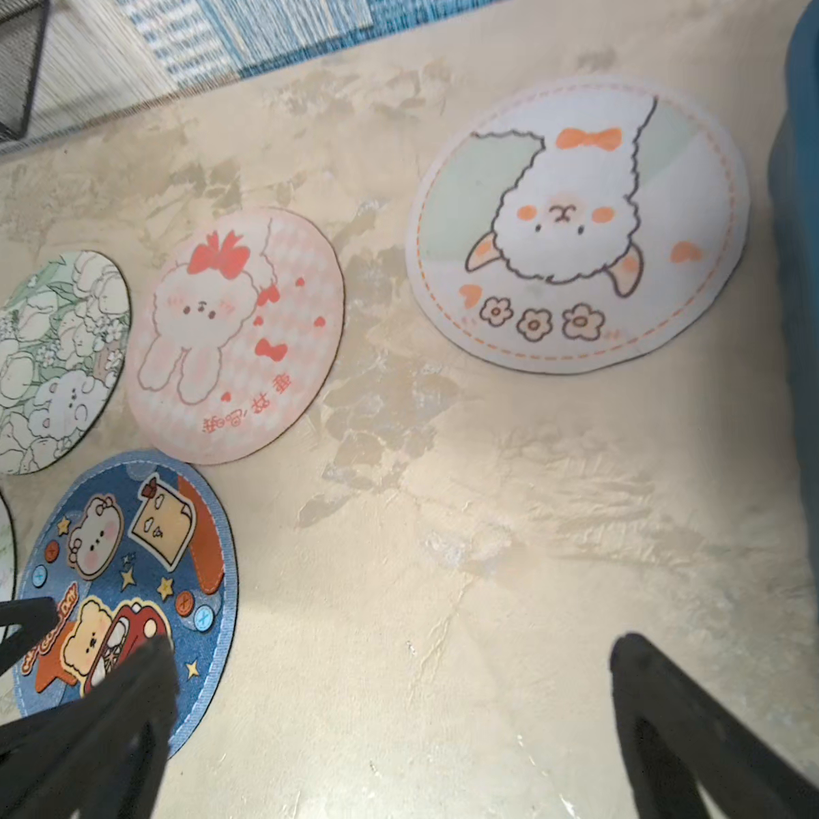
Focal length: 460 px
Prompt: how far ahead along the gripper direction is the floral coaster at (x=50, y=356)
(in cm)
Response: Estimated 29.2 cm.

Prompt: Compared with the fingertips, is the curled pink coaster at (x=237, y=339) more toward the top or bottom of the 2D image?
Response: The curled pink coaster at (x=237, y=339) is nearer the top of the 2D image than the fingertips.

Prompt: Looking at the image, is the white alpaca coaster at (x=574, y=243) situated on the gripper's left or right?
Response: For the white alpaca coaster at (x=574, y=243), it's right.

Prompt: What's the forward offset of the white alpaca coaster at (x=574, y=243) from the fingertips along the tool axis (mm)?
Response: Estimated 205 mm.

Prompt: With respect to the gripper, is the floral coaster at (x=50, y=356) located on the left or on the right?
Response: Hmm, left.

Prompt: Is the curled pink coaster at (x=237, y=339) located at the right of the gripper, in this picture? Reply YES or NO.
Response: NO.

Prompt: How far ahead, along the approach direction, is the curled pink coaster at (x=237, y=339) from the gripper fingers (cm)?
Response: 24.0 cm from the fingertips.

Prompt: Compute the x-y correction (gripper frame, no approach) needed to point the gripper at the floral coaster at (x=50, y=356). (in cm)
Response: The alignment correction needed for the floral coaster at (x=50, y=356) in the gripper's frame is 28.8 cm to the left and 4.8 cm down.

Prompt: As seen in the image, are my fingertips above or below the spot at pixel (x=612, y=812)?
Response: In the image, the fingertips are above the spot at pixel (x=612, y=812).

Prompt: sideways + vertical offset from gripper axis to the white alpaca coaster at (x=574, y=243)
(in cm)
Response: Move 9.7 cm to the right and 4.9 cm up.

